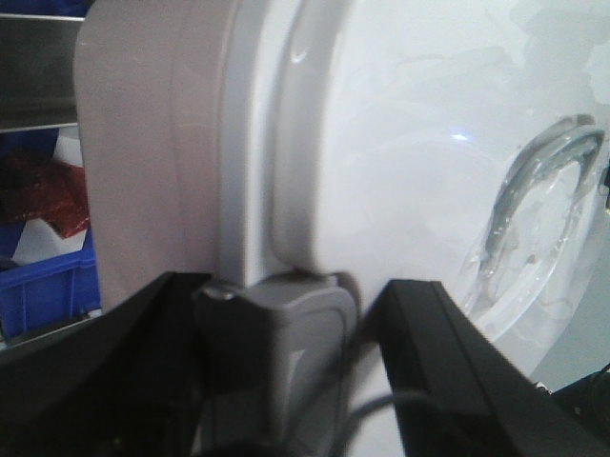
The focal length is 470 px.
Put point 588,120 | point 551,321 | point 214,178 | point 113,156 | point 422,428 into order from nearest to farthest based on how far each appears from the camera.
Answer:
point 422,428 → point 214,178 → point 113,156 → point 588,120 → point 551,321

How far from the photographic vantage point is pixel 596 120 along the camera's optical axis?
188mm

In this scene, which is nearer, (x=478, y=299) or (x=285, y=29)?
(x=285, y=29)

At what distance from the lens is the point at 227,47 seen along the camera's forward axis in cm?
8.8

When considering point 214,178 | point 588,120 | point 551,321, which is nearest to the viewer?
point 214,178

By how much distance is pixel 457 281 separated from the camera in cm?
15.8

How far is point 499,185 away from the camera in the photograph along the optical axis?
0.159 meters

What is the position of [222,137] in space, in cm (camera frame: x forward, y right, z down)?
(9.1, -1.4, -1.4)

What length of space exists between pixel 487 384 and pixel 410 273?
0.056m

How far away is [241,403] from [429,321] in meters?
0.041

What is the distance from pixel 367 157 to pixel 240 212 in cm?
2.9

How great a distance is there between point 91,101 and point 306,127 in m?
0.069

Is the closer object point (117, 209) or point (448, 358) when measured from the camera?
point (448, 358)

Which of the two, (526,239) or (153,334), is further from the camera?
(526,239)

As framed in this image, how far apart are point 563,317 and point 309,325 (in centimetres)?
27.7

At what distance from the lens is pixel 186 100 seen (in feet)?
0.315

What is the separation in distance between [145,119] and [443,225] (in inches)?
3.48

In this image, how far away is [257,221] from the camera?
95 millimetres

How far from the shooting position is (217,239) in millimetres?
99

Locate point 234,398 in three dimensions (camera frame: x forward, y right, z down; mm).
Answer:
(94, -12, 38)

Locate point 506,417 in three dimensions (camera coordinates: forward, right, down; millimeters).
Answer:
(66, 30, 29)

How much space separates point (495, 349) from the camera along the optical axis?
0.084 metres

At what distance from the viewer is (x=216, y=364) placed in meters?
0.093
